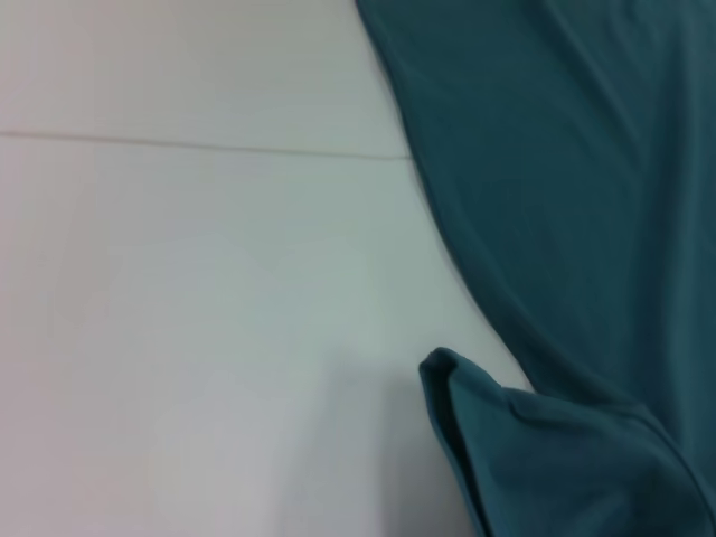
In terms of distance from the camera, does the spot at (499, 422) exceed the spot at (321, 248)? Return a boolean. false
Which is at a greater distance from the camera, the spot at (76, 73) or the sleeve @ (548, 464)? The spot at (76, 73) is farther.
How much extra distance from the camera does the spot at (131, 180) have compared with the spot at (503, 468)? Roughly 5.7 centimetres.
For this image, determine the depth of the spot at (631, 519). Approximately 27.7 centimetres.
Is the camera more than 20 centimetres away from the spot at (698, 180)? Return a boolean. true
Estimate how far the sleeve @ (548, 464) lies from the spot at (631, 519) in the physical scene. My estimate is 3.9 centimetres.
